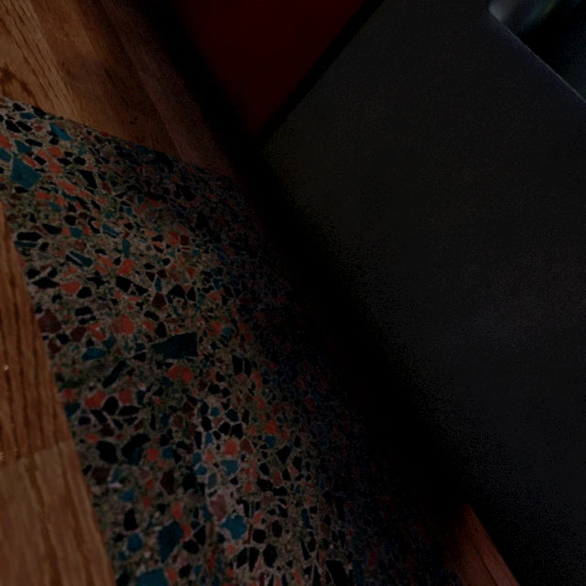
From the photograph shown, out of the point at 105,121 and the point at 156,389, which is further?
the point at 105,121

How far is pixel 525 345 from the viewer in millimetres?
461

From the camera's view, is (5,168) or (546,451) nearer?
(5,168)

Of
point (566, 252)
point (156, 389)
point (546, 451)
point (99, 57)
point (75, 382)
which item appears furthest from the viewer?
point (99, 57)

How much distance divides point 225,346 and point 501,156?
527 mm

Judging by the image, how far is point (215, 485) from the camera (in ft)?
1.11

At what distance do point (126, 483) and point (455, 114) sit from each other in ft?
2.23

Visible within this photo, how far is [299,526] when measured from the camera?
39 cm

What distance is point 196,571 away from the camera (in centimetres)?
28

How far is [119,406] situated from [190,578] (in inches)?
6.9

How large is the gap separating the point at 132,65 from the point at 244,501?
974 millimetres

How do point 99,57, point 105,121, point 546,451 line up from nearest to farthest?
point 546,451 → point 105,121 → point 99,57

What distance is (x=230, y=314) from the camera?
51 centimetres

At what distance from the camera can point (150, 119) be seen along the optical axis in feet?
2.18

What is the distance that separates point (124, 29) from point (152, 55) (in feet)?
0.27

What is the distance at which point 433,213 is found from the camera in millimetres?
519

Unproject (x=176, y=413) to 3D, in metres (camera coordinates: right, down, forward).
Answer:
(-0.14, 0.14, 0.35)

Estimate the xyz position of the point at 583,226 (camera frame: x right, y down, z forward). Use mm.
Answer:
(413, -94, 416)

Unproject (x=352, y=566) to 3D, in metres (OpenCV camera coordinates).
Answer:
(0.08, 0.38, 0.41)

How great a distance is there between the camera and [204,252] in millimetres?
547

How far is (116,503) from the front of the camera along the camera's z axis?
268 millimetres

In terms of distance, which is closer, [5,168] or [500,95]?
[5,168]

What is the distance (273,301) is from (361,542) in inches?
16.7
